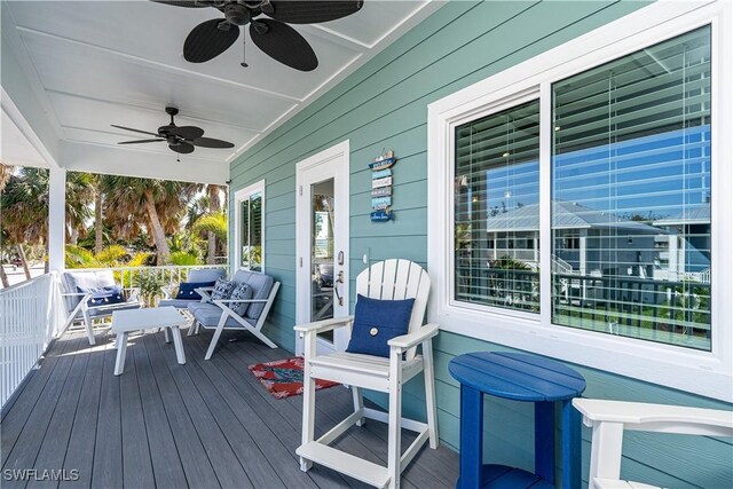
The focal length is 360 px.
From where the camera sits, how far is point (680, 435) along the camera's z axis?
1362mm

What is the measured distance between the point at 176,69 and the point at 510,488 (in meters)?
3.88

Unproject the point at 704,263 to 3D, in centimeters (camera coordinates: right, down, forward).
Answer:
(126, 7, 133)

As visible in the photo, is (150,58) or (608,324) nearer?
(608,324)

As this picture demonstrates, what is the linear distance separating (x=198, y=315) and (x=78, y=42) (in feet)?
9.39

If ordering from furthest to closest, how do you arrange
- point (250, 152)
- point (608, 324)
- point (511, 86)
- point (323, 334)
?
point (250, 152) → point (323, 334) → point (511, 86) → point (608, 324)

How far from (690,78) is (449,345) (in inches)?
67.3

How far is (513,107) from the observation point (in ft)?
6.60

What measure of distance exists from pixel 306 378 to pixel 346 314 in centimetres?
121

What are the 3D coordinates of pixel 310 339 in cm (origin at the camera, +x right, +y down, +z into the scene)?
(-33, 57, 216)

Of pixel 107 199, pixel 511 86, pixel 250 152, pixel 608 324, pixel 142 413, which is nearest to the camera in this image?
pixel 608 324

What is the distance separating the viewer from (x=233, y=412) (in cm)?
268

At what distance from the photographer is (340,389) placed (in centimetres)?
317

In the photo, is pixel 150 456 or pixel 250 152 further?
pixel 250 152

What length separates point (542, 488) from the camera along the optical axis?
1560 mm

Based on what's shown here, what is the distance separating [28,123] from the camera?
134 inches

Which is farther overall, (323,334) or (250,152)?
(250,152)

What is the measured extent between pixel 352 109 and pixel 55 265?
4972 mm

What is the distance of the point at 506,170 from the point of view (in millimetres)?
2066

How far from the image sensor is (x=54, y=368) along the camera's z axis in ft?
12.2

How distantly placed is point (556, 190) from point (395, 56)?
1663 millimetres

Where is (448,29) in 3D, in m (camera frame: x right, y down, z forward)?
(0.52, -1.38, 2.30)

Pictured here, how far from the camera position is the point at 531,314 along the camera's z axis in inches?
74.5
